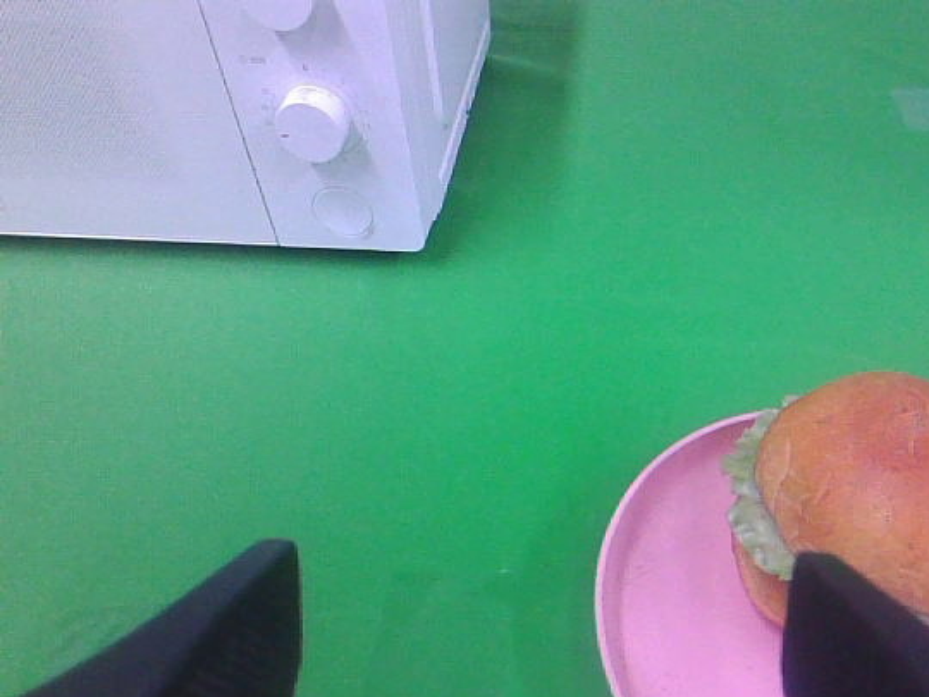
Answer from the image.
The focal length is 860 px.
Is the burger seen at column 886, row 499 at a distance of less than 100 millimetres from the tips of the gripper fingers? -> No
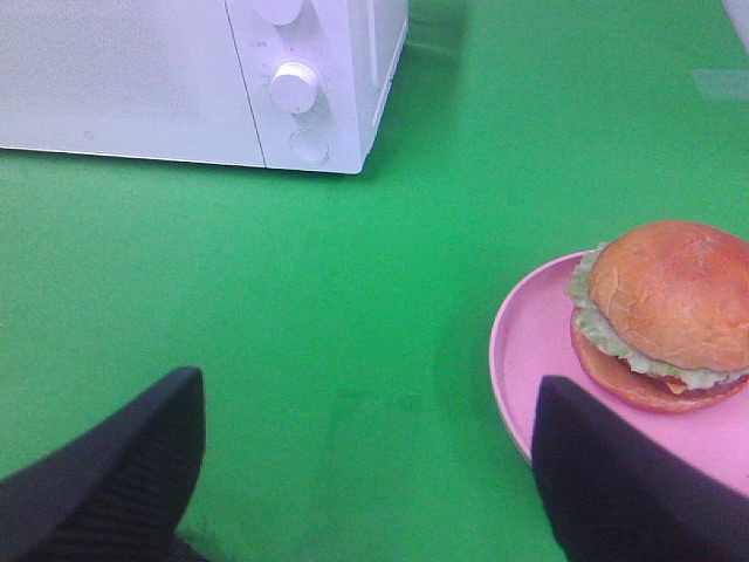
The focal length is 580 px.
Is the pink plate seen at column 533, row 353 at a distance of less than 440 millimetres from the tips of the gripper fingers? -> Yes
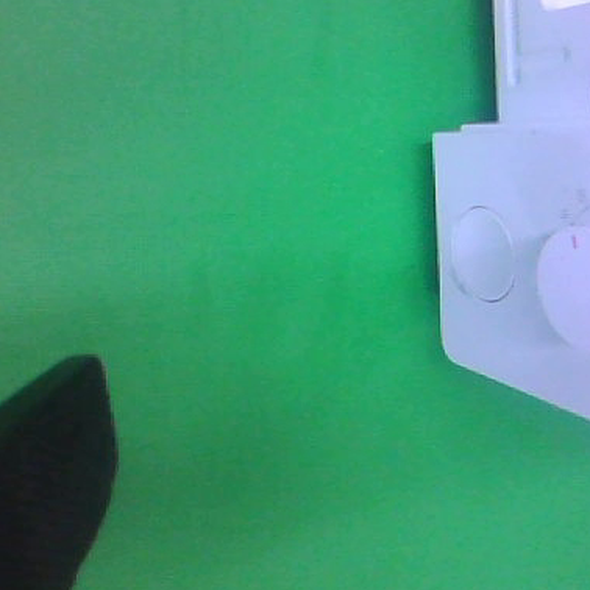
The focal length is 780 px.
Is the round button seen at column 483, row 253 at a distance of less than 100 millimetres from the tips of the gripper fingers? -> No
